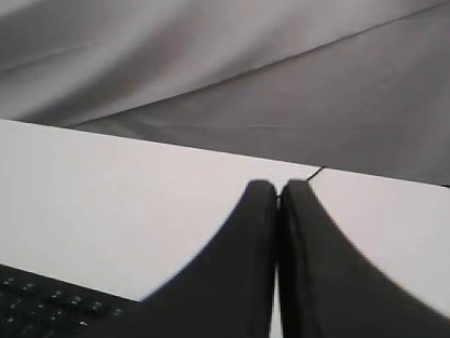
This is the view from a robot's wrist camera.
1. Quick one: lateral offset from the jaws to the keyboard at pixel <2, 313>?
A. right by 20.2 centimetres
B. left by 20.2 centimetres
B
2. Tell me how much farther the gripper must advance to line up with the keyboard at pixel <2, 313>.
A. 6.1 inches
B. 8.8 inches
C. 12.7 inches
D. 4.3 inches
B
